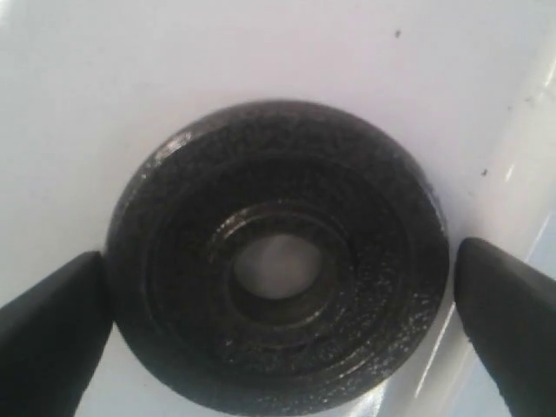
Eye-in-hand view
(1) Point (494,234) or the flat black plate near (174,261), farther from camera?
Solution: Point (494,234).
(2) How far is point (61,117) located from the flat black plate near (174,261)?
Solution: 0.049 m.
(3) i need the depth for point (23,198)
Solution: 0.120 m.
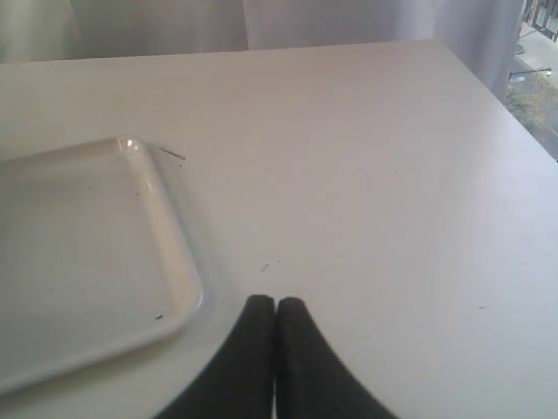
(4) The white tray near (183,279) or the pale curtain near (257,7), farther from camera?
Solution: The pale curtain.
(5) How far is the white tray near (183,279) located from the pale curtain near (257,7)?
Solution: 0.478 m.
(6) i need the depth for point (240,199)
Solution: 0.427 m.
